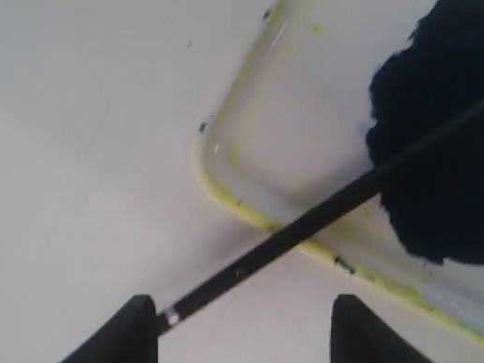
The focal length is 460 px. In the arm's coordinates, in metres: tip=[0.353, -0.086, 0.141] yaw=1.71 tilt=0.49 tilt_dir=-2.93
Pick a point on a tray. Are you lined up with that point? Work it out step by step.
Tray: pixel (282, 145)
Spot straight below the gripper: (250, 296)
Error right in the image: about 0.016 m
Error up in the image: about 0.081 m
Image right, in the arm's axes = (cos(yaw), sin(yaw)) = (cos(1.71), sin(1.71)) = (-0.139, 0.990)
Image up, in the arm's axes = (-sin(yaw), cos(yaw)) = (-0.990, -0.139)
Move = error right * image right + error up * image up = 0.016 * (-0.139, 0.990) + 0.081 * (-0.990, -0.139) = (-0.082, 0.005) m
Target = tip + move = (0.353, -0.086) + (-0.082, 0.005) = (0.271, -0.081) m
Distance to move = sqrt((-0.082)^2 + 0.005^2) = 0.082 m
Lined up (within 0.02 m)? 0.082 >= 0.02, so no
